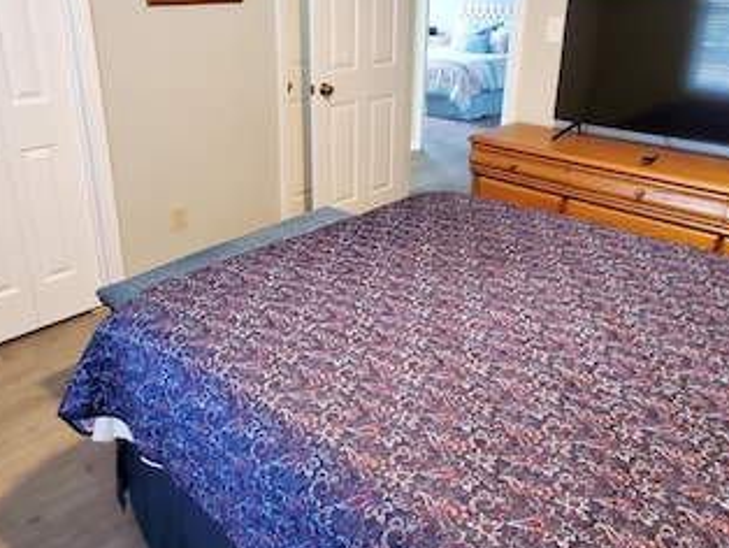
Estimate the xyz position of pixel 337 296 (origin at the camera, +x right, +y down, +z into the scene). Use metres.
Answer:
(-0.07, 0.04, 1.41)

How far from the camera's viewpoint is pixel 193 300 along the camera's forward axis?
1372 millimetres

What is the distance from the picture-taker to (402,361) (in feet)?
3.87

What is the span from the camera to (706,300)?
1409 millimetres

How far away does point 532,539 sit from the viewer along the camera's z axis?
32.4 inches

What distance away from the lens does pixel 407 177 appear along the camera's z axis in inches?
152

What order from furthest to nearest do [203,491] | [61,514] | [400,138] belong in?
1. [400,138]
2. [61,514]
3. [203,491]

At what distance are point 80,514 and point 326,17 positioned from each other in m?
2.43

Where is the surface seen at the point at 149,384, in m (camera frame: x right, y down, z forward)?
(-0.45, 0.22, 1.23)

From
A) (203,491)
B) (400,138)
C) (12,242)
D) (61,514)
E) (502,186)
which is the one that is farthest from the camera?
(400,138)

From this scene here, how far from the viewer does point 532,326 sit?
1.30 metres

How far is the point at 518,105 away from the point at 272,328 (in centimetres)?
229

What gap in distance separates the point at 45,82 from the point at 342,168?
165 cm

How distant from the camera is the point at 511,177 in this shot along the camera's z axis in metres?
2.73

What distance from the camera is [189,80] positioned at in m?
2.56

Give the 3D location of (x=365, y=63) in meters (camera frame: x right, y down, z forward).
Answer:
(0.00, -1.24, 3.21)

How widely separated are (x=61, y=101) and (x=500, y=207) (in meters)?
1.78

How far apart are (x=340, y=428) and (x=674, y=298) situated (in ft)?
3.00

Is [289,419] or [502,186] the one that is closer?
[289,419]

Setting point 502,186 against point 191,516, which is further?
point 502,186

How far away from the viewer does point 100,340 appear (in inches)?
53.6

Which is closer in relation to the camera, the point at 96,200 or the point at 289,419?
the point at 289,419

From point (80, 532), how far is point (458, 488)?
4.13 feet
